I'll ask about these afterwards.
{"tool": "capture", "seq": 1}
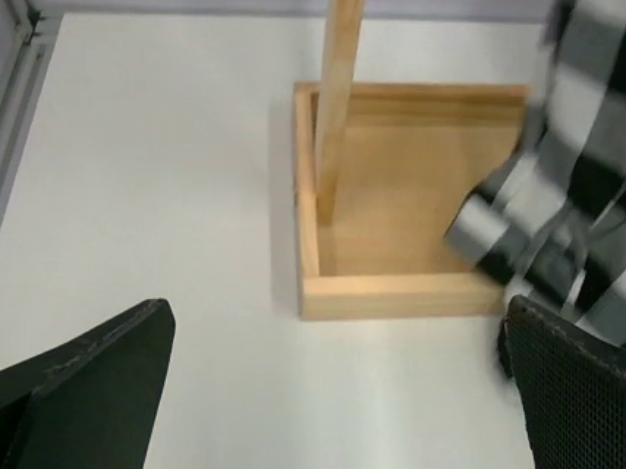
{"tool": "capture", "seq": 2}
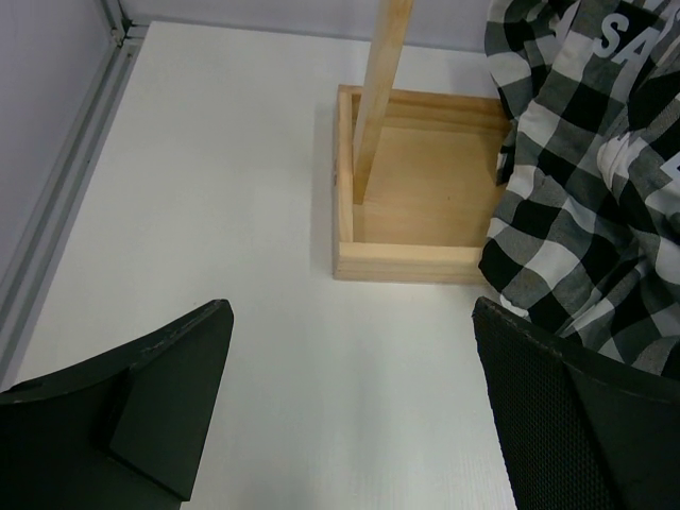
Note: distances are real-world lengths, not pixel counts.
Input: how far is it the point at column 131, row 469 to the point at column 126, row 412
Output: 1.3 centimeters.
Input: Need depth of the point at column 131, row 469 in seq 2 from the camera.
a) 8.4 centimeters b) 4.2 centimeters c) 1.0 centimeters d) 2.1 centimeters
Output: a)
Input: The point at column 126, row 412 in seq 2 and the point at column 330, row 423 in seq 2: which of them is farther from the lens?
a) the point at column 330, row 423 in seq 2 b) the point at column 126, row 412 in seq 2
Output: a)
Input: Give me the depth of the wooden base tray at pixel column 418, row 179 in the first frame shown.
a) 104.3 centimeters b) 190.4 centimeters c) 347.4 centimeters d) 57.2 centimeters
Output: d)
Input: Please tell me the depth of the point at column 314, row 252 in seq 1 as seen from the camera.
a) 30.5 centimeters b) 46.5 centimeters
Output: b)
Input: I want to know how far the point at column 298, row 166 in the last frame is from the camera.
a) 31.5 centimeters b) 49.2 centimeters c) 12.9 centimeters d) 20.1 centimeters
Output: b)
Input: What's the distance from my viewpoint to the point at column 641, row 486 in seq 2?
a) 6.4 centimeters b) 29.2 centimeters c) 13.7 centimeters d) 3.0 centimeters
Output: a)
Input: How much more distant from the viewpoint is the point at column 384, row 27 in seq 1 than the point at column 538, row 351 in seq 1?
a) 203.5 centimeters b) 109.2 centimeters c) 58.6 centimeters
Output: c)
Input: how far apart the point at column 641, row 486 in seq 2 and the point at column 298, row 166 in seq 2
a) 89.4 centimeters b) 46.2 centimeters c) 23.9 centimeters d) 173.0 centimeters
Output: b)
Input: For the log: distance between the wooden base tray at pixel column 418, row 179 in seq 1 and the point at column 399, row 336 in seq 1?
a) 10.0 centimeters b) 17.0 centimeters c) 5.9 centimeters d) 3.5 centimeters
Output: b)
